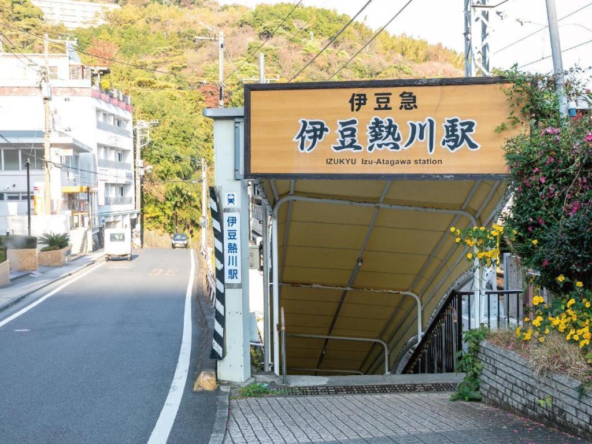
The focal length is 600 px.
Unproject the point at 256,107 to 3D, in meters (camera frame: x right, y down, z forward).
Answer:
(-0.48, -1.41, 7.35)

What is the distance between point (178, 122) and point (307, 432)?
197 ft

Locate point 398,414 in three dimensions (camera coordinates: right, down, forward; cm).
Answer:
(110, 208, 648)

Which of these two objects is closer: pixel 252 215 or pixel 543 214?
pixel 543 214

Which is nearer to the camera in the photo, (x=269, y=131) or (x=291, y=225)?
(x=269, y=131)

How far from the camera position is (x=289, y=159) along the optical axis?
7.27 m

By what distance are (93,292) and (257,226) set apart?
11.1 metres

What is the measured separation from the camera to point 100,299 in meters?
19.1

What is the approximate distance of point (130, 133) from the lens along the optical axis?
61.3 metres

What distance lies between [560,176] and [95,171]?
49.5 metres

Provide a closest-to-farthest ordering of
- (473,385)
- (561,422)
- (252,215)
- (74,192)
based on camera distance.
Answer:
(561,422) → (473,385) → (252,215) → (74,192)

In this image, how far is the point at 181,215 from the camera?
209 ft

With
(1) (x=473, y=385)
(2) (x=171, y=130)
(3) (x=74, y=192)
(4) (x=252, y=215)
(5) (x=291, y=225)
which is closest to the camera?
(1) (x=473, y=385)

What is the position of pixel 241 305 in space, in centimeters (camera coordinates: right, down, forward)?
(-71, 109, 781)

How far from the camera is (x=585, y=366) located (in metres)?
5.05

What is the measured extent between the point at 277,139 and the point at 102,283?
19112 mm

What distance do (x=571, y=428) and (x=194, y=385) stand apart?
4.58 metres

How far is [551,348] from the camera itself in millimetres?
5453

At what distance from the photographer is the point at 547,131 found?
604 centimetres

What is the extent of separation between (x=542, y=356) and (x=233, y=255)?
3943 mm

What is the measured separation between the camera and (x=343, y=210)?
31.1 feet

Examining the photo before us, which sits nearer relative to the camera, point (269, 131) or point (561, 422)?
point (561, 422)

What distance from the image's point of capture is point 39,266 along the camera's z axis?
3119 cm
